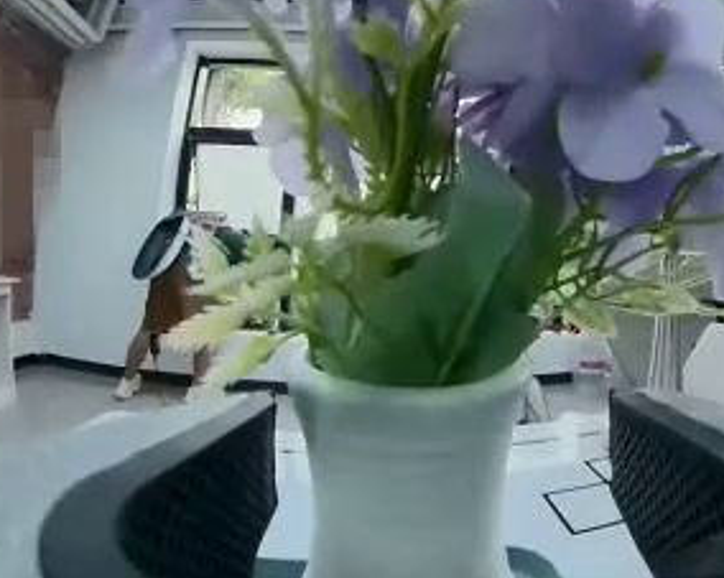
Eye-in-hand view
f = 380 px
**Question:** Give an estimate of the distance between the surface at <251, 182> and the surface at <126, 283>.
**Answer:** 120.5 cm

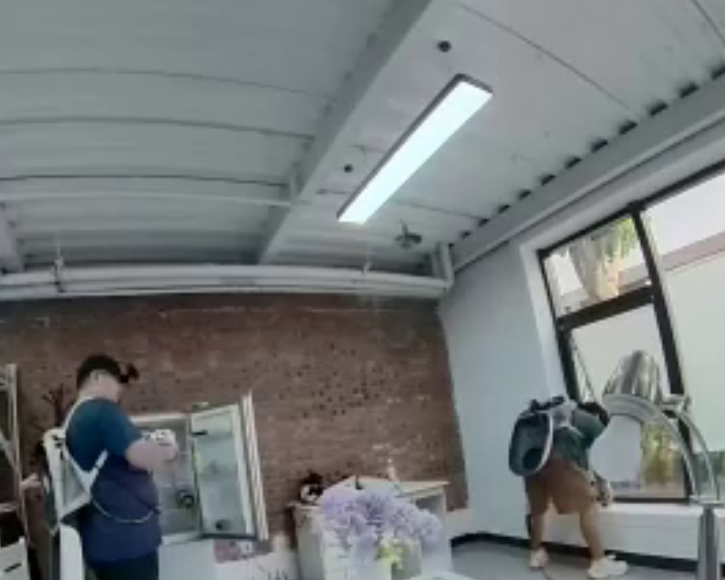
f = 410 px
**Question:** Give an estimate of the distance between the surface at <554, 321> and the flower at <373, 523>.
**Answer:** 344.1 cm

